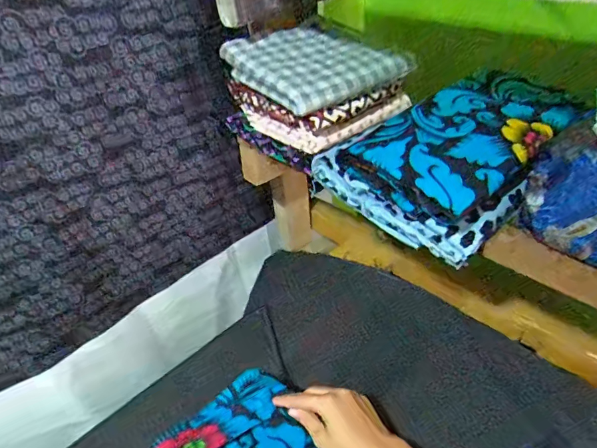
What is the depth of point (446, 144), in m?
0.446
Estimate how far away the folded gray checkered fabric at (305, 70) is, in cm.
53.6
